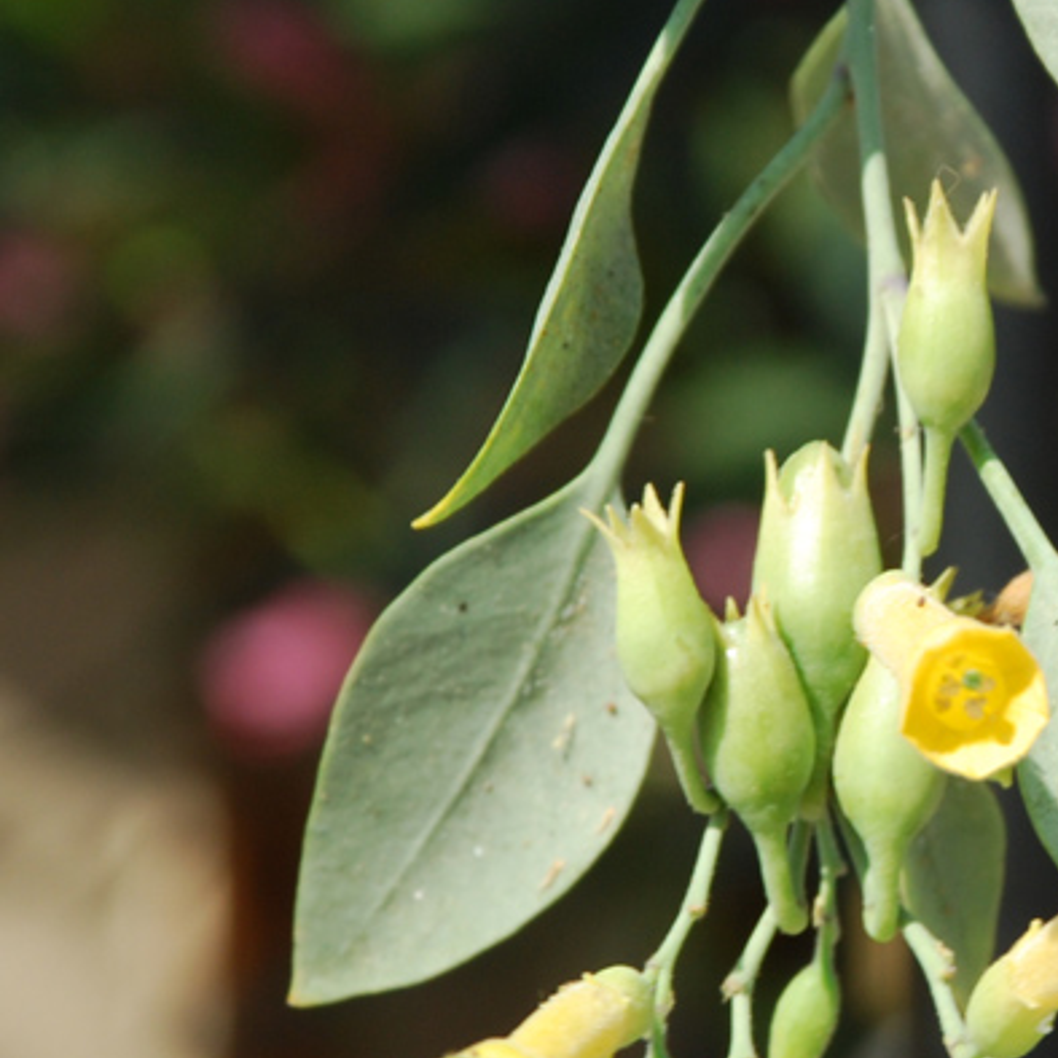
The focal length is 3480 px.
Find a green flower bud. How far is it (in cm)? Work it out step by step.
Location: (817, 573)
Edge pixels: (812, 444), (825, 772)
Size in the image = √((825 - 812)² + (772 - 444)²) = 328 px
Real size ≈ 2.9 cm
Distance = focal length · real size / size in the image = 3480 · 2.9 / 328 = 30.8 cm
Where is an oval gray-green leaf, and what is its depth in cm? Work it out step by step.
Location: (471, 761)
Edge pixels: (342, 997), (578, 482)
Size in the image = √((578 - 342)² + (997 - 482)²) = 566 px
Real size ≈ 5.4 cm
Distance = focal length · real size / size in the image = 3480 · 5.4 / 566 = 33.2 cm
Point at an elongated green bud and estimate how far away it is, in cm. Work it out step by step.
Location: (946, 339)
Edge pixels: (933, 551), (941, 183)
Size in the image = √((941 - 933)² + (551 - 183)²) = 368 px
Real size ≈ 3.3 cm
Distance = focal length · real size / size in the image = 3480 · 3.3 / 368 = 31.2 cm
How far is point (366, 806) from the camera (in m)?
0.324
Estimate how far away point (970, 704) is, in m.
0.295
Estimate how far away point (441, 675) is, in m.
0.332
